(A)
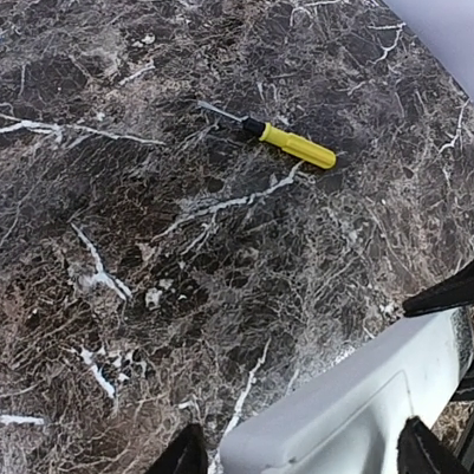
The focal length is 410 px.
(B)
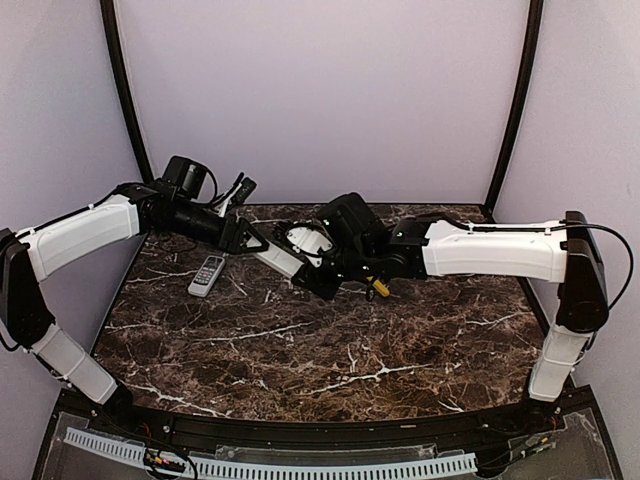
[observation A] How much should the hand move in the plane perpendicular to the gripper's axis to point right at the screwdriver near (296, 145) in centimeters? Left: 0.3 centimetres / up: 0.1 centimetres.
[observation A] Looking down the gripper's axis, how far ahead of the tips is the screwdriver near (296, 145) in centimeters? 32.0 centimetres.
